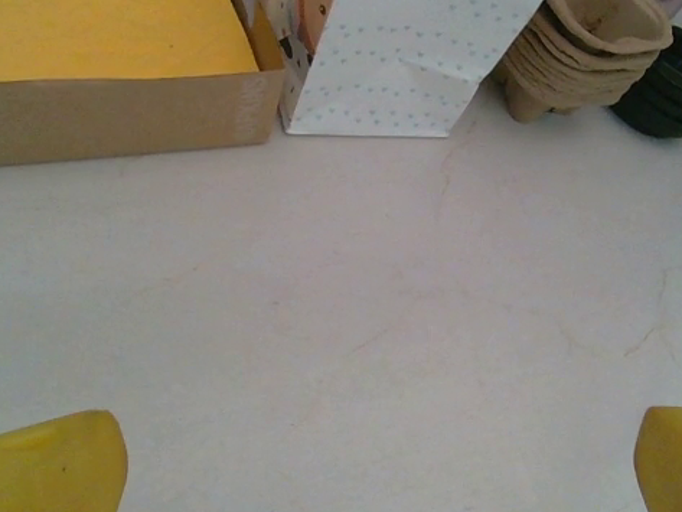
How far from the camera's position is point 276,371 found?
0.876 ft

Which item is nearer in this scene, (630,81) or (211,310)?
(211,310)

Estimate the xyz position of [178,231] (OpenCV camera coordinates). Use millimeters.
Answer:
(-81, -13, 288)

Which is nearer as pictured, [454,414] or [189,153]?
[454,414]

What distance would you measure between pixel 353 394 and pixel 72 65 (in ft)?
0.722

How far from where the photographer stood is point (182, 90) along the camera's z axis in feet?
0.881

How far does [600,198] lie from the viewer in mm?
391

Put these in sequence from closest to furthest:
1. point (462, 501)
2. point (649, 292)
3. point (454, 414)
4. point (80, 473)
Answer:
point (80, 473), point (462, 501), point (454, 414), point (649, 292)

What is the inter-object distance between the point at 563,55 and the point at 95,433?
33.8 centimetres

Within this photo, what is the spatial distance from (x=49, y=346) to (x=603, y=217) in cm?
33.9

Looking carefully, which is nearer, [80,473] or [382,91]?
[80,473]

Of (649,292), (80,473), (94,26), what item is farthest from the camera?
(649,292)

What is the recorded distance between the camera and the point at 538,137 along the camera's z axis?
0.404 meters

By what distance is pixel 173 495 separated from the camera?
9.10 inches

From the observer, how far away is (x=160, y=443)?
0.239 meters

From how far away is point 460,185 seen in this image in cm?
35.8

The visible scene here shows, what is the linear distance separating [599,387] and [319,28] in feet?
0.804

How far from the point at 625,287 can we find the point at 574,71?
141 millimetres

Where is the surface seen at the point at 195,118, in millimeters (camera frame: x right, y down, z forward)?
(-74, -70, 291)

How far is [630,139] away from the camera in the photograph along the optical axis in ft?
1.430

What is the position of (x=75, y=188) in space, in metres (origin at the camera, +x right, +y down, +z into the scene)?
(-0.131, -0.034, 0.284)

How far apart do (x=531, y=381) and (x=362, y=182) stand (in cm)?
14.7

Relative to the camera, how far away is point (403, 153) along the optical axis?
1.173 feet
